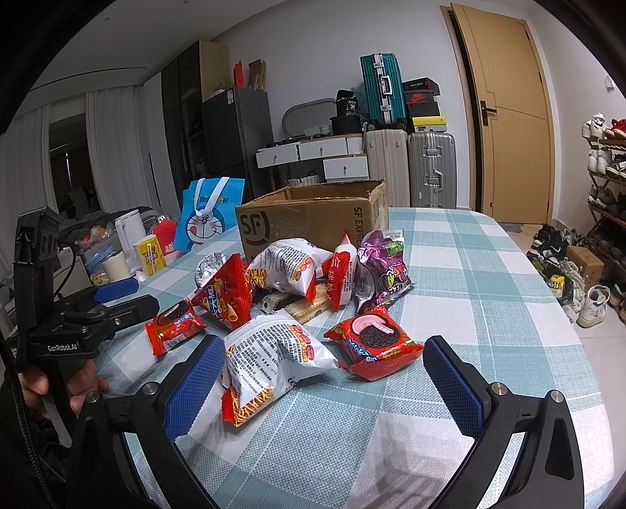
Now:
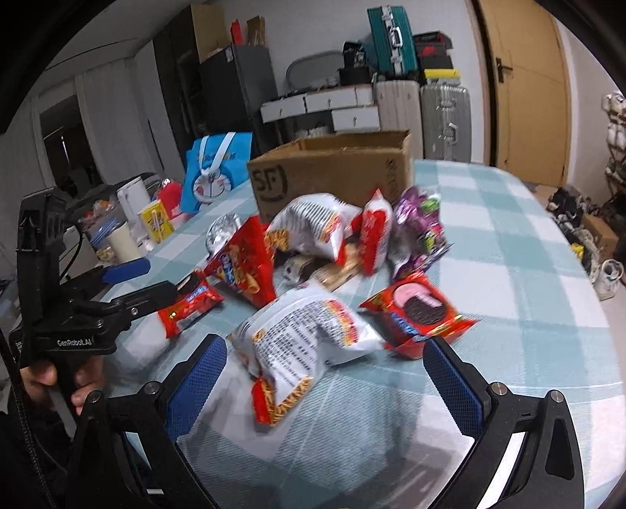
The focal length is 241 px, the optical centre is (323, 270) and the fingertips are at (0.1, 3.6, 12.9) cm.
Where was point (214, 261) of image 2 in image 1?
[200, 292]
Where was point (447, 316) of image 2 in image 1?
[399, 341]
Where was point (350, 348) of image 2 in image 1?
[307, 364]
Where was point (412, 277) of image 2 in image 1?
[371, 310]
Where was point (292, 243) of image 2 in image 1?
[269, 281]
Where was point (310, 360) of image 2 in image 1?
[271, 371]
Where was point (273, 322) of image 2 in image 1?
[243, 339]
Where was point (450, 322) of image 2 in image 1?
[401, 345]
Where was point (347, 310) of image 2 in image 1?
[306, 333]
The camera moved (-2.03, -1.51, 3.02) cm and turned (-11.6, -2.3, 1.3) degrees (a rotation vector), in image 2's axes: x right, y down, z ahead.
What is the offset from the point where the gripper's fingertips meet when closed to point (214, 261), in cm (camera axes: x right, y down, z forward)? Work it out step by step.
In image 1: (200, 292)
Lens distortion: too large to triangulate
Depth ≈ 24.0 cm
Right of the camera ≈ -11.8 cm
Down from the camera ≈ -1.0 cm
From the fingertips = (right, down, depth) − fingertips = (-11.8, -1.0, 24.0) − (0.1, 3.6, 12.9) = (-11.9, -4.6, 11.1) cm
Would closing now pinch that exact spot? no
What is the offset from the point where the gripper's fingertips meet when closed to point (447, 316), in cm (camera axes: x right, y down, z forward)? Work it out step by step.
In image 1: (399, 341)
Lens distortion: too large to triangulate
Depth ≈ 15.4 cm
Right of the camera ≈ 8.9 cm
Down from the camera ≈ 3.3 cm
From the fingertips = (right, down, depth) − fingertips = (8.9, 3.3, 15.4) − (0.1, 3.6, 12.9) = (8.8, -0.3, 2.5) cm
Would closing now pinch that exact spot? no
